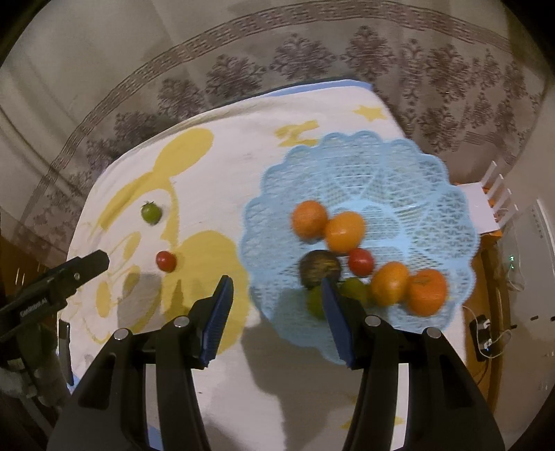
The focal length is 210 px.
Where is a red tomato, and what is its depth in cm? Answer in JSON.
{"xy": [361, 262], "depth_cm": 17.5}
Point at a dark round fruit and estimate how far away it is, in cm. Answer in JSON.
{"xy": [319, 269], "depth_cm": 18.0}
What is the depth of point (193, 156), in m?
0.359
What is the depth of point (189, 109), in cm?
46.9
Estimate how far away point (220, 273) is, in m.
0.242
